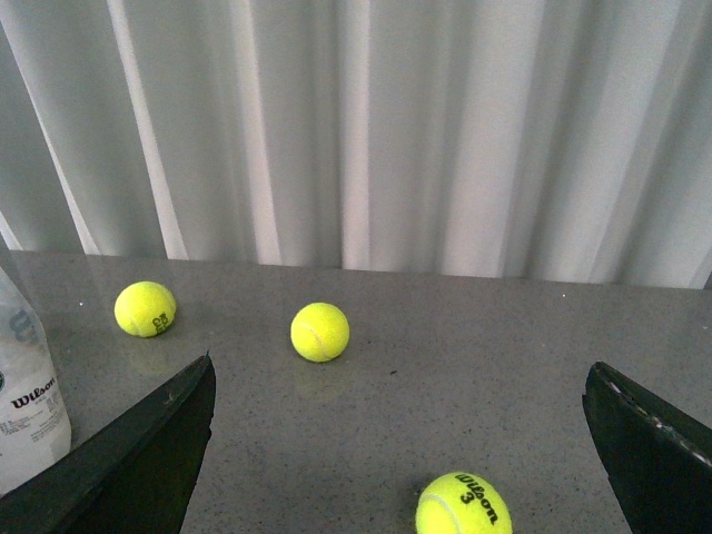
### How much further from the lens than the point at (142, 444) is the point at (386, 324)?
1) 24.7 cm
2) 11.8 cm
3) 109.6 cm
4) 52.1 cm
4

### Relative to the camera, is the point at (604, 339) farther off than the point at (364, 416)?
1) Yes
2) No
1

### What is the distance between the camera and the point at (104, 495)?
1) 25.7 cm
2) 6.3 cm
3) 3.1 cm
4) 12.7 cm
2

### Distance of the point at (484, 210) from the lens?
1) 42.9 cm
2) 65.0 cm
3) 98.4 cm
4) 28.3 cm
2

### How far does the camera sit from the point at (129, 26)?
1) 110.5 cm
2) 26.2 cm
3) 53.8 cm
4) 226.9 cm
3

